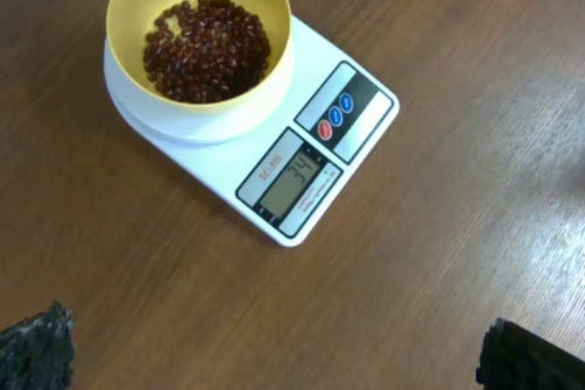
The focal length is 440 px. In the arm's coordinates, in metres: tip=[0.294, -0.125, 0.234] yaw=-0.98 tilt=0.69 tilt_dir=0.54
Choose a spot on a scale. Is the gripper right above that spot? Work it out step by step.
Scale: pixel (276, 156)
Going straight down, the gripper lands at: (268, 305)
Error right in the picture ≈ 0.003 m
Error up in the picture ≈ 0.111 m
Picture right, in the arm's axes = (cos(yaw), sin(yaw)) = (cos(-0.98), sin(-0.98)) = (0.557, -0.830)
Picture up, in the arm's axes = (-sin(yaw), cos(yaw)) = (0.830, 0.557)
Move = error right × picture right + error up × picture up = 0.003 × (0.557, -0.830) + 0.111 × (0.830, 0.557) = (0.094, 0.059) m
Goal = tip + move = (0.294, -0.125) + (0.094, 0.059) = (0.388, -0.066) m
Length of the move = √(0.094² + 0.059²) = 0.111 m
Lined up (within 0.02 m)? 0.111 ≥ 0.02, so no
